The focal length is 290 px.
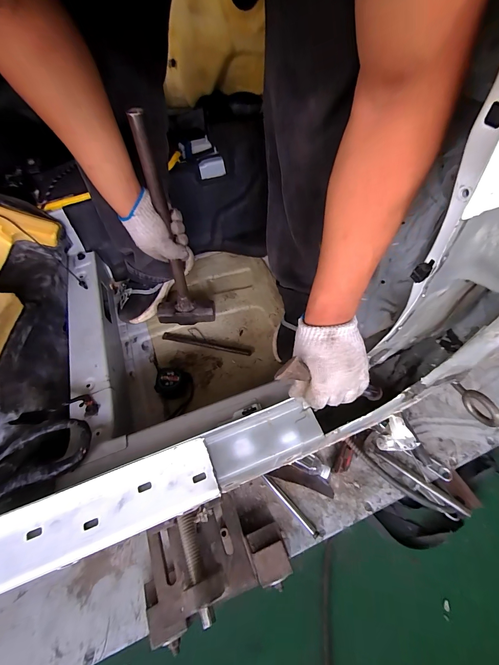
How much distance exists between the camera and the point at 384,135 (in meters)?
0.263

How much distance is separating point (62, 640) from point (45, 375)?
627 millimetres

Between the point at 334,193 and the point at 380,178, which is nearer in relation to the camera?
the point at 380,178

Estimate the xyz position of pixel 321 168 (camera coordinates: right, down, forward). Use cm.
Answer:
(10.2, -23.3, 40.8)

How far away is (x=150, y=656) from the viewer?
1.014 meters

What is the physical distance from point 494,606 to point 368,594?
457 millimetres

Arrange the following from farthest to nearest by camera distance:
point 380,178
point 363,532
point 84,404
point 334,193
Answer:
point 363,532
point 84,404
point 334,193
point 380,178

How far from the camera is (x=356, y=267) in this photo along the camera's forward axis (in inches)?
12.84

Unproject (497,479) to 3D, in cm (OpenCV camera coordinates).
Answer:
(105.7, 62.9, 123.1)

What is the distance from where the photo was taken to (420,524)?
1172 millimetres

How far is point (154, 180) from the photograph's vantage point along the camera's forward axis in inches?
17.86

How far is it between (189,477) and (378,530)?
1.134 metres

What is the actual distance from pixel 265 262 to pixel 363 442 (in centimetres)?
60.4

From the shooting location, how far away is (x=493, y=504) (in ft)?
3.938

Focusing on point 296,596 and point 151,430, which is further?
point 296,596

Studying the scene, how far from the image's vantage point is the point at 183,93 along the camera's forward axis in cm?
85.9

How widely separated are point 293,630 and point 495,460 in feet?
3.516

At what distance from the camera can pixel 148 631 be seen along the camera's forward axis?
640 millimetres

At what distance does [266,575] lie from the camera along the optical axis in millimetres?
667

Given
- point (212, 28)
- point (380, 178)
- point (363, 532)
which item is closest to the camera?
point (380, 178)

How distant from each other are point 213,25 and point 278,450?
40.53 inches

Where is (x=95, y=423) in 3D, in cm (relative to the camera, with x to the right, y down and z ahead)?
(-26.9, 16.0, 50.5)

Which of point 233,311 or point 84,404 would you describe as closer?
point 84,404
